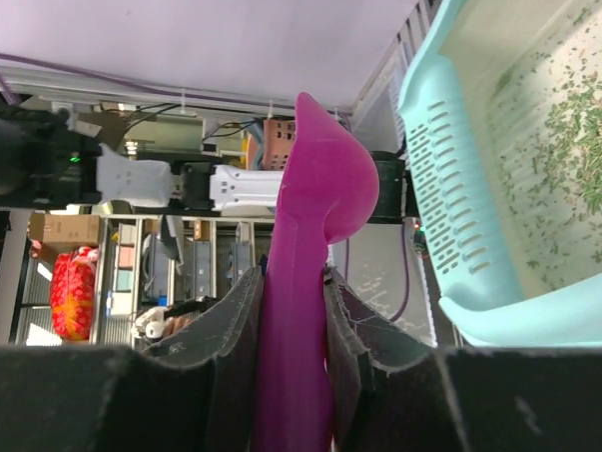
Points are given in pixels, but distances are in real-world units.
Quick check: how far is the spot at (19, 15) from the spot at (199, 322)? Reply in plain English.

As the crow flies, the spot at (19, 15) to the spot at (199, 322) is 28.1in.

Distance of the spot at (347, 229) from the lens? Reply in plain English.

The spot at (347, 229) is at a depth of 6.9in.

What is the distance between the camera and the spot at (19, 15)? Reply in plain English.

The distance from the camera to the spot at (19, 15) is 22.8in.

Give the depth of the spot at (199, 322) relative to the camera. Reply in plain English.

The distance from the camera to the spot at (199, 322) comes out to 3.6in.

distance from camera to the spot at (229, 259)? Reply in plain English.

In this image, the depth of the spot at (229, 259) is roughly 157.2in.

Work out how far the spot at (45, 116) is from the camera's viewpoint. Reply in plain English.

The depth of the spot at (45, 116) is 12.7in.

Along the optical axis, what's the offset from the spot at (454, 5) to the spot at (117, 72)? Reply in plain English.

Along the optical axis, the spot at (117, 72) lies beyond the spot at (454, 5) by 14.1in.

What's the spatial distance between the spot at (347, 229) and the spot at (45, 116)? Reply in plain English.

distance from the spot at (347, 229) to the spot at (45, 116) is roughly 11.5in

